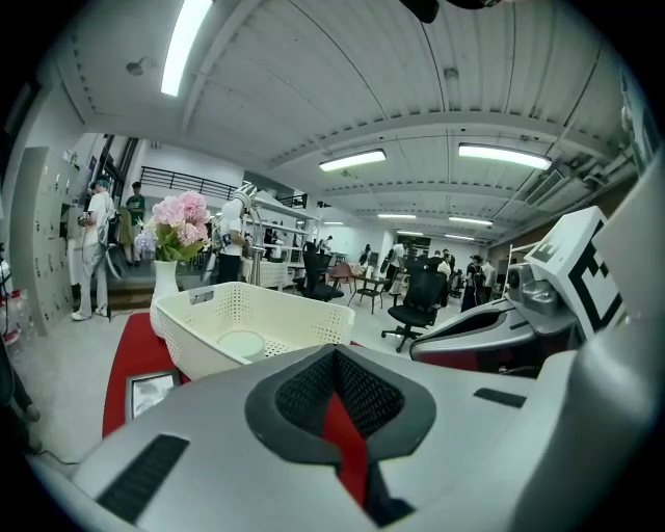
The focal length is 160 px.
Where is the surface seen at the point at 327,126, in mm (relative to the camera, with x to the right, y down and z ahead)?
(-65, -2076, 1807)

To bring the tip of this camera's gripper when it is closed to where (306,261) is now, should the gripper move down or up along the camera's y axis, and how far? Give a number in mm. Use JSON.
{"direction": "up", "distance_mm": 164}

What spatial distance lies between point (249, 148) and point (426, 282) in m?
3.77

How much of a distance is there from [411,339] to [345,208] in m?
4.12

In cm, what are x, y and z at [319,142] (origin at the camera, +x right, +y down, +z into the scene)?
(-20.3, -201.2, 209.3)

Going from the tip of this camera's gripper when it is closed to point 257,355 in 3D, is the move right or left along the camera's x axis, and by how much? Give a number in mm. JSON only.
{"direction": "left", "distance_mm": 126}

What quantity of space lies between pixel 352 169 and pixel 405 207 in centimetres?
225.3

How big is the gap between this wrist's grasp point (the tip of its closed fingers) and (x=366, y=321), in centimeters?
256.1

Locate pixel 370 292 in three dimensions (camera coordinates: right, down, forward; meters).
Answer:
(0.751, 0.455, 3.035)

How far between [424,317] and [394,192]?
285.0cm

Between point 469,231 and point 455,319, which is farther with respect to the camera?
point 469,231

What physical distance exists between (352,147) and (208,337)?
2856mm

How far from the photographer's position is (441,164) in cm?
207.9

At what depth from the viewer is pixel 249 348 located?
22.2 cm

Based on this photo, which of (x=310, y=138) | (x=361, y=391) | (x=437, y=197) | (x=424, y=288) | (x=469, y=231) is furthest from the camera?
(x=469, y=231)

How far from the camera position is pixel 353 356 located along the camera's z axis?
0.09 metres

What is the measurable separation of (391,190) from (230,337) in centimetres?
387.7

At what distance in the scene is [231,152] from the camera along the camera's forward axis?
2296 mm

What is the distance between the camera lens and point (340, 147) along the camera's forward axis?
214.3 centimetres

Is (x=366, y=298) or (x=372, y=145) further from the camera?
(x=366, y=298)

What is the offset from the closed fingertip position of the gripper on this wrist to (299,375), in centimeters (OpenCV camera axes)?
(-2.4, -0.1, -4.2)

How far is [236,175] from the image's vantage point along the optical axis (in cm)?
416.8

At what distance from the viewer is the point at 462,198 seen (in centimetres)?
288.6

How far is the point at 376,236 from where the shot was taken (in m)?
4.68

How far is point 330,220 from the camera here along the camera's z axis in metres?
5.11

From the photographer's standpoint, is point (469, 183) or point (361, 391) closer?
point (361, 391)

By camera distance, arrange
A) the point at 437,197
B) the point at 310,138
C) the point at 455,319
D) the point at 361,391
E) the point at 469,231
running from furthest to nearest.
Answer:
the point at 469,231 > the point at 437,197 > the point at 310,138 > the point at 455,319 > the point at 361,391
